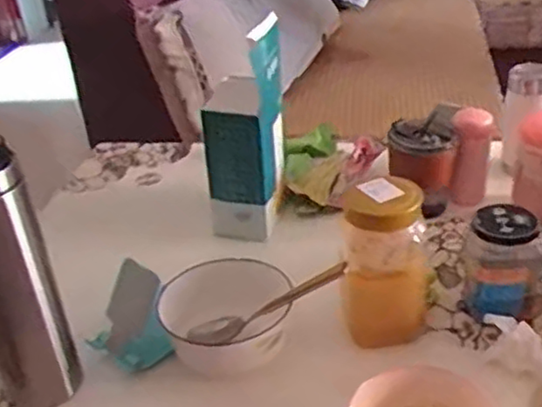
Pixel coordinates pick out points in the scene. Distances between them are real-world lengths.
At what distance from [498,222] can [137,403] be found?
396 mm

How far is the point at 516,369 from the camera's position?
0.619m

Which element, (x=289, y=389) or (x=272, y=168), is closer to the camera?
(x=289, y=389)

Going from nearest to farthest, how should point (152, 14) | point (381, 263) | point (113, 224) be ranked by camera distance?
point (381, 263) < point (113, 224) < point (152, 14)

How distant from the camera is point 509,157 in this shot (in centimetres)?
95.1

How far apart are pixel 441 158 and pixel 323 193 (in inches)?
6.70

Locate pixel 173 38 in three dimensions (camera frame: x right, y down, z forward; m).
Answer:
(-0.189, -0.319, 1.347)

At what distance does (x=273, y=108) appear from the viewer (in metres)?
0.832

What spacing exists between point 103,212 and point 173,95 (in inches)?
23.04

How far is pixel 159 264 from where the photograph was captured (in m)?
0.910

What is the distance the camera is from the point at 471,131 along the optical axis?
0.846 m

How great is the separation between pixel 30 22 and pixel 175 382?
2.323 m

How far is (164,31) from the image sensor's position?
1.329 m

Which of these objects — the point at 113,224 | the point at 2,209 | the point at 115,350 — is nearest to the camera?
the point at 2,209

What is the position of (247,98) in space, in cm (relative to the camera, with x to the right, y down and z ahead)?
(-3.0, -13.5, 88.1)

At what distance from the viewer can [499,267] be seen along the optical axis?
685mm

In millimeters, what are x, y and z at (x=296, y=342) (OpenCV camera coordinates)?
(25, 134, 657)

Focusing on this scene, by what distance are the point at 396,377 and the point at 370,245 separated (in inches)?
4.76

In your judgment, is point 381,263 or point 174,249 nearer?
point 381,263

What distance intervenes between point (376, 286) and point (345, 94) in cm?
119.6

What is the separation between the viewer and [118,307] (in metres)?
0.702

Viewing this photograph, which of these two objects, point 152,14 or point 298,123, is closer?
point 152,14

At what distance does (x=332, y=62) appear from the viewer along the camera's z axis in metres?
1.824
